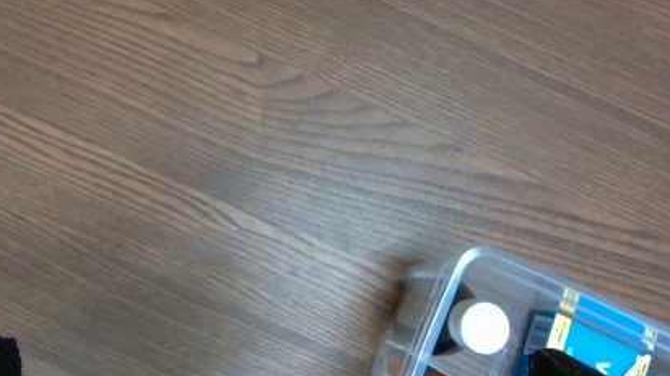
Width-wise, the white cap at [480, 324] comes in at 1.4 in.
